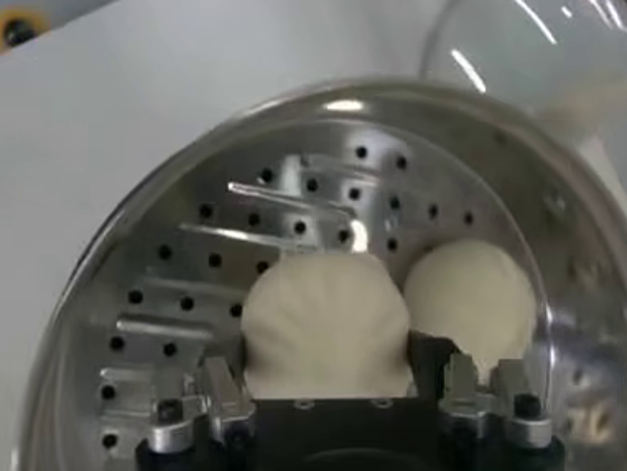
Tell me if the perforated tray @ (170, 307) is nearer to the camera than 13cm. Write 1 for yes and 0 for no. 0
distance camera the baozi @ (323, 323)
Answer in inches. 8.9
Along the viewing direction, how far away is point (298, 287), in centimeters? 22.9
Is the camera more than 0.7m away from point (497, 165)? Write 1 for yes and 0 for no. 0
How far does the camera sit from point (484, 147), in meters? 0.279
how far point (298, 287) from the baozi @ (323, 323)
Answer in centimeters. 1.8
